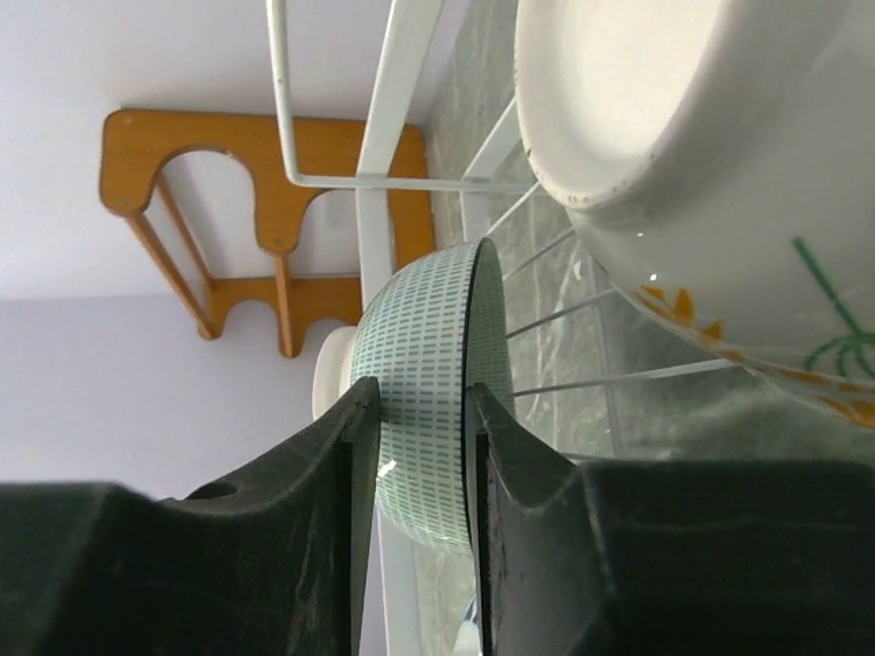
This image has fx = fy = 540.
(1) How far the fingers are from the dish rack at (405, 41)?
A: 199 mm B: 55 mm C: 105 mm
Solution: C
(2) How far off are the gripper fingertips from the bowl at (700, 133)?
A: 11 mm B: 50 mm C: 24 mm D: 104 mm
Solution: D
